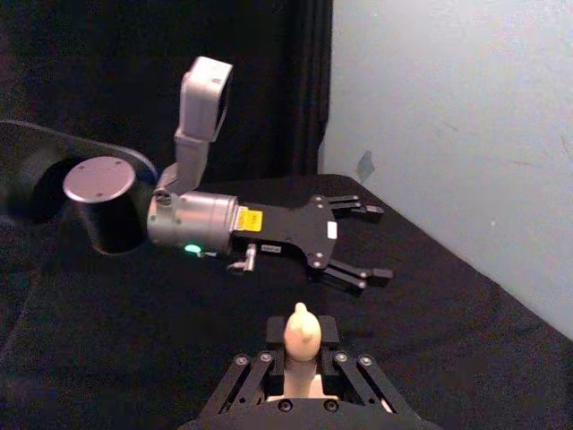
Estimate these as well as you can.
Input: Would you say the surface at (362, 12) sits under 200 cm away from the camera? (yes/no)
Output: Yes.
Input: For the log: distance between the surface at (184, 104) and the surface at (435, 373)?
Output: 34.0 cm.
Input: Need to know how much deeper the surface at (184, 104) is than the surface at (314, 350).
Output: 7.7 cm.
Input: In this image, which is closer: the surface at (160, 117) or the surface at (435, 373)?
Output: The surface at (435, 373).
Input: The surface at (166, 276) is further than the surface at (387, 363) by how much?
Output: 10.7 cm.
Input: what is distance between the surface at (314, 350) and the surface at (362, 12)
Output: 76.3 cm.
